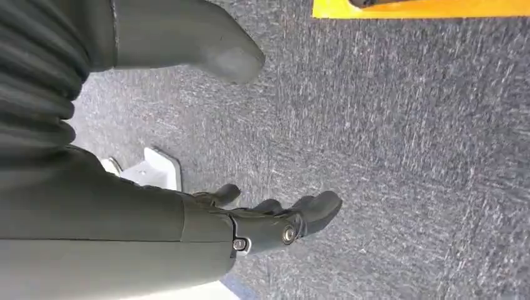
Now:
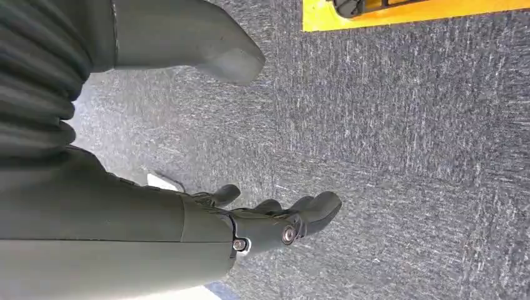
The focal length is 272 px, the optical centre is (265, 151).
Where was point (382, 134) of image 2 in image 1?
[381, 130]
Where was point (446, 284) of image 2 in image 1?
[427, 278]
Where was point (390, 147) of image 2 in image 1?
[388, 144]
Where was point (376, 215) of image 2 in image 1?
[367, 208]
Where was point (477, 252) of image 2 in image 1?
[459, 251]
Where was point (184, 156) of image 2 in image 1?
[182, 133]
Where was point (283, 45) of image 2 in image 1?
[291, 30]
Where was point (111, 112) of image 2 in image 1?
[110, 82]
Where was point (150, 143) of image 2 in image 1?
[149, 117]
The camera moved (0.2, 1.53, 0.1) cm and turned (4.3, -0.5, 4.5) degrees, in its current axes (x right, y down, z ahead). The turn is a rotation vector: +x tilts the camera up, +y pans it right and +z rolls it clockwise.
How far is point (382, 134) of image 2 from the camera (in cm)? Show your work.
Match in image 1: (381, 130)
Lens distortion: small
Without the rotation = (381, 130) rotated by (-4.3, 0.5, -4.5) degrees = (382, 141)
Shift in y = 141 − 134 = 7 px, too small to triangulate
Estimated depth ≈ 62.4 cm
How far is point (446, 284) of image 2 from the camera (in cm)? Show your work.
Match in image 1: (427, 278)
Lens distortion: small
Without the rotation = (427, 278) rotated by (-4.3, 0.5, -4.5) degrees = (447, 291)
Shift in y = 291 − 284 = 7 px, too small to triangulate
Estimated depth ≈ 62.9 cm
